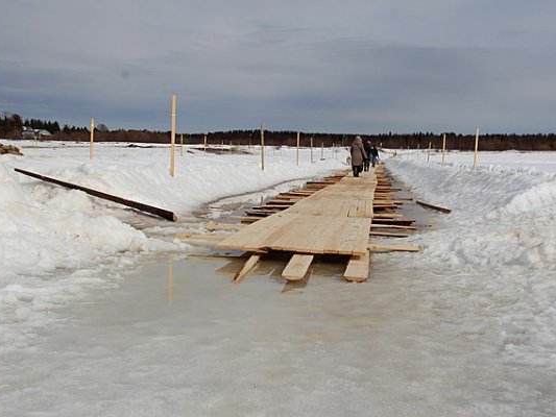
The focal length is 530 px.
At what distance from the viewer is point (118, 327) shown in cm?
435

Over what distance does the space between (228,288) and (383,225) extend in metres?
5.26

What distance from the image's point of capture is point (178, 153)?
55.6 m

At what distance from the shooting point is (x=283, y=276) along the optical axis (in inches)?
234

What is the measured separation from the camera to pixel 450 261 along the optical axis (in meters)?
7.02

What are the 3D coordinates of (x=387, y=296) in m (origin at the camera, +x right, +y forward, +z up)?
(1.12, 5.47, -0.90)

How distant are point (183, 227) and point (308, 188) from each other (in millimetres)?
10586

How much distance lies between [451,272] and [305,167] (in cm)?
3633

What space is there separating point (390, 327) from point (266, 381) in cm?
149

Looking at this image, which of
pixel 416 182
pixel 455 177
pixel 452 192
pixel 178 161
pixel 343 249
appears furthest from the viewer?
pixel 178 161

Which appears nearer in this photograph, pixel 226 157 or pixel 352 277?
pixel 352 277

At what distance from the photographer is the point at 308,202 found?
13.2 m

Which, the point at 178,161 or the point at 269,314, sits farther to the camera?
the point at 178,161

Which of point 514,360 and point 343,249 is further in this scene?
point 343,249

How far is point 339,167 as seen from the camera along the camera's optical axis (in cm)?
5649

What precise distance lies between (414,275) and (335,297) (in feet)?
4.65

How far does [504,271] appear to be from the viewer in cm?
637

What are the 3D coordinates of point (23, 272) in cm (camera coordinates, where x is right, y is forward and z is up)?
(-282, 586, -71)

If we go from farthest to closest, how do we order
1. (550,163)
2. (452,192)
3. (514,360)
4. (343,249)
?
(550,163) → (452,192) → (343,249) → (514,360)

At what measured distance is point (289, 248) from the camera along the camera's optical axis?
7.00 meters

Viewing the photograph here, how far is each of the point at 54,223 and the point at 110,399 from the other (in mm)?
5103

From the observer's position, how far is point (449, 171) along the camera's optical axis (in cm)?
2435

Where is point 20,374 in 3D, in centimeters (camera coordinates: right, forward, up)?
(-165, 339, -106)
